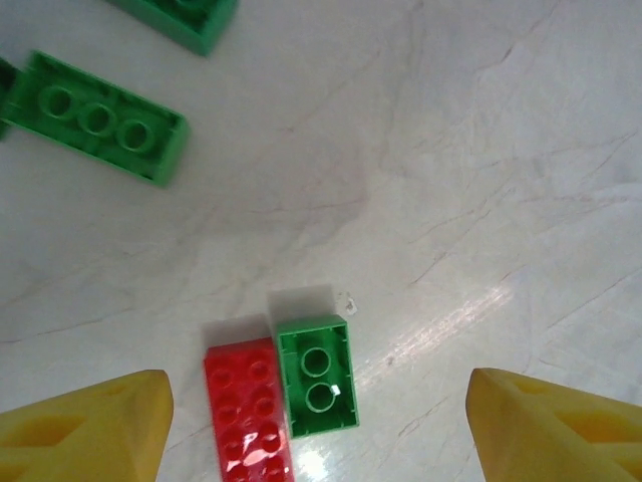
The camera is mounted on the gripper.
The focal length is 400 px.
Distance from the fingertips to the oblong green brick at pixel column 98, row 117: 5.6in.
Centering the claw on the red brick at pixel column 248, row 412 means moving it 1.2in left and 2.7in down.
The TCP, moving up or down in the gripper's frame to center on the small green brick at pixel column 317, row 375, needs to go 2.2in down.
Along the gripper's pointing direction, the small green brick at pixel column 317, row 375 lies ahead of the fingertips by 2.4in.
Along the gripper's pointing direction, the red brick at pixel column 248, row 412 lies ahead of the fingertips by 2.1in.
